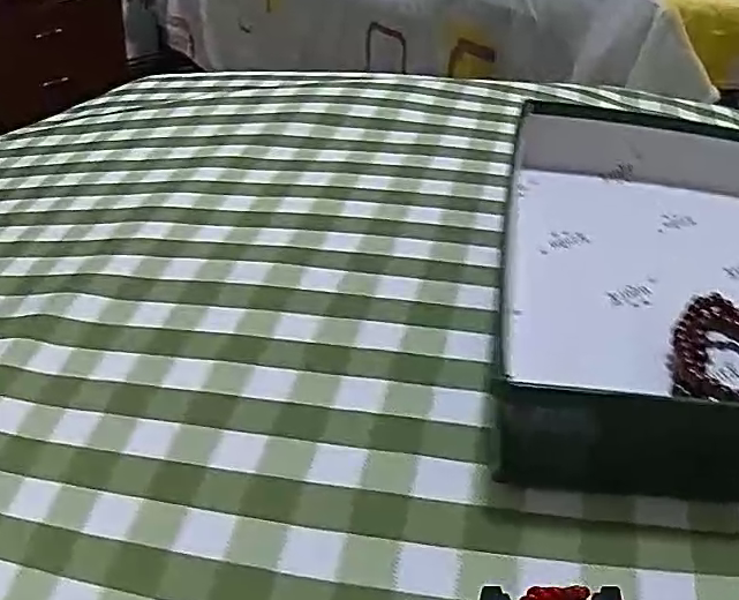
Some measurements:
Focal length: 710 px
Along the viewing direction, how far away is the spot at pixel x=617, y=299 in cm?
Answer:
Estimated at 24.4 centimetres.
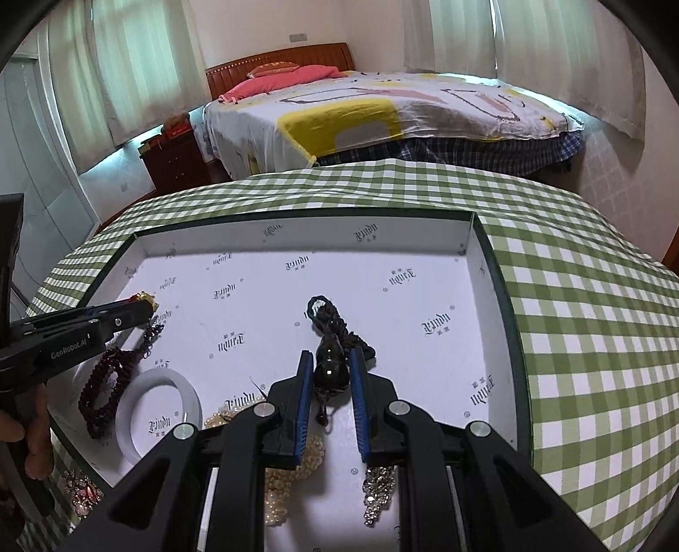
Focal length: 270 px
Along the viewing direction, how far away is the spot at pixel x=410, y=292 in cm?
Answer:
Estimated at 16.4 centimetres.
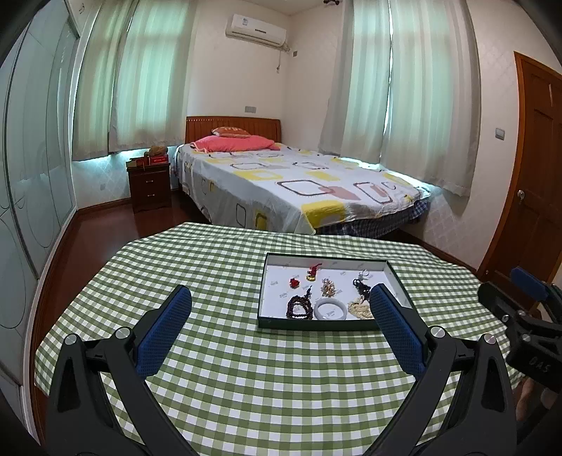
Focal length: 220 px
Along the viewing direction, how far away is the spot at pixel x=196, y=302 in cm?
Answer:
Estimated at 40.3 centimetres.
